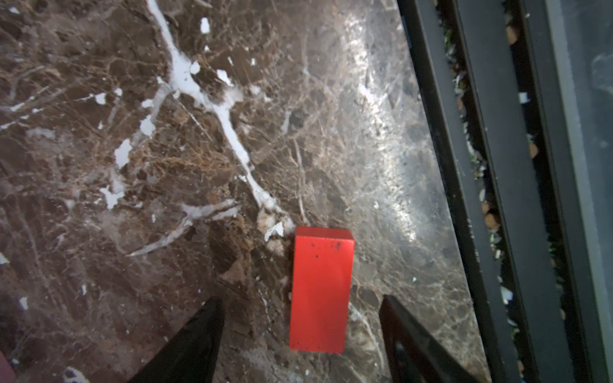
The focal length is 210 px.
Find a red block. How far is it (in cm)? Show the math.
Location: (324, 246)
Opposite edges: (292, 287), (349, 291)
Size in pixels = sqrt((349 - 292)^2 + (291 - 287)^2) = 57 px
True size: about 2.9 cm
Distance from the camera = focal length * true size / size in pixels = 210 * 2.9 / 57 = 10.7 cm
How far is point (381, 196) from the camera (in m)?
0.118
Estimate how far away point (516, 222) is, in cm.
11.7
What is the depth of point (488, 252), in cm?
12.1
